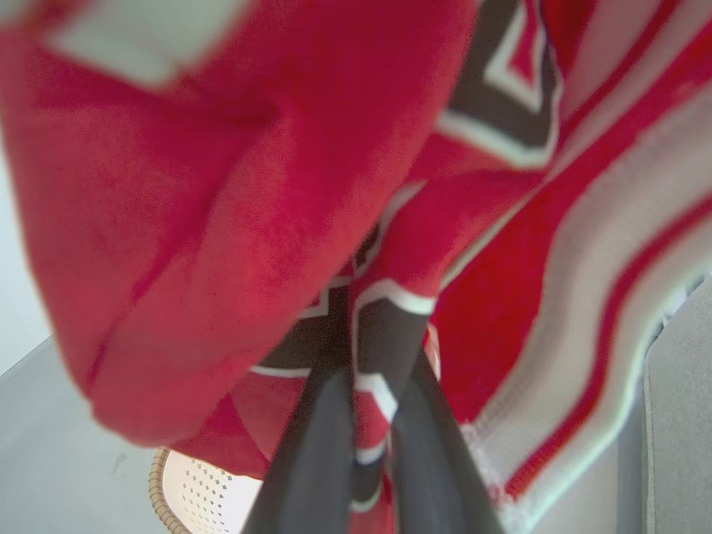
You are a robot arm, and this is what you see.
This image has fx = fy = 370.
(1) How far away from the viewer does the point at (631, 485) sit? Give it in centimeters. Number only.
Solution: 43.4
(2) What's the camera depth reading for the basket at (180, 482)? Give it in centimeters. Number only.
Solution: 36.5
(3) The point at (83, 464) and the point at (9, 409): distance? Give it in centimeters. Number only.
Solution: 21.6
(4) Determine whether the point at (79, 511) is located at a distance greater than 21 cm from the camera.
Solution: Yes
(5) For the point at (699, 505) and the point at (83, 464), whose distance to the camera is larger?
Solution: point at (83, 464)
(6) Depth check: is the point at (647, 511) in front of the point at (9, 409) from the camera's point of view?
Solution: Yes
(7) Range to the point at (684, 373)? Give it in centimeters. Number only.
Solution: 33.5
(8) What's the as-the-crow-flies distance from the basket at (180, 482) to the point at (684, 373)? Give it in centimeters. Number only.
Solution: 50.7
